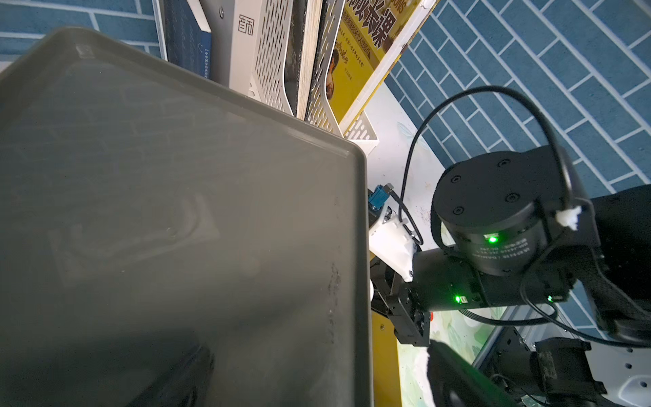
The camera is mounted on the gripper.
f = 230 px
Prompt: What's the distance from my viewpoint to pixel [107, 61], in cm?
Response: 13.2 cm.

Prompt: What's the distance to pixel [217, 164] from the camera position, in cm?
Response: 13.2 cm.

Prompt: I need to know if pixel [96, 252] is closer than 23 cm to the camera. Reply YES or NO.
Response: YES.

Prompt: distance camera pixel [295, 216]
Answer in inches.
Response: 5.4 in.

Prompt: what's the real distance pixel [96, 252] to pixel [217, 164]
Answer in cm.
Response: 6.6 cm.

